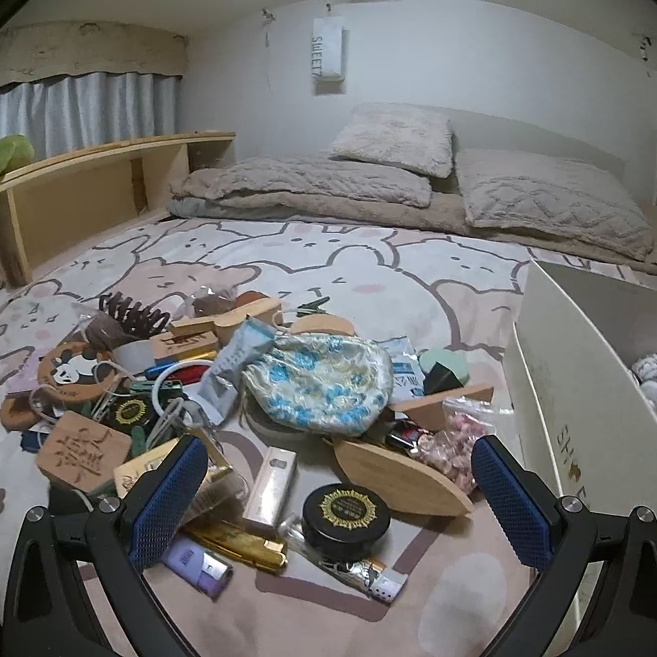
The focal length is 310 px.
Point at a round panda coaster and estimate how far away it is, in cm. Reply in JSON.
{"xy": [74, 373], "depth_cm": 22.5}
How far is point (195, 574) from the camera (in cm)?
12.5
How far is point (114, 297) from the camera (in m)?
0.285
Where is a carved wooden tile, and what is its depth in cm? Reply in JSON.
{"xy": [84, 451], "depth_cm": 16.9}
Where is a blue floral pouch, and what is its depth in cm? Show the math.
Position in the image: (323, 384)
Edge pixels: (242, 376), (392, 391)
Apparent size = sqrt((392 - 242)^2 + (391 - 376)^2) = 151 px
Actual size: about 10.9 cm
Distance = focal length * actual size / apparent size = 310 * 10.9 / 151 = 22.4 cm
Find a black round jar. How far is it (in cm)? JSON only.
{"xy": [346, 514], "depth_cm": 15.1}
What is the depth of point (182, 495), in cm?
8.4
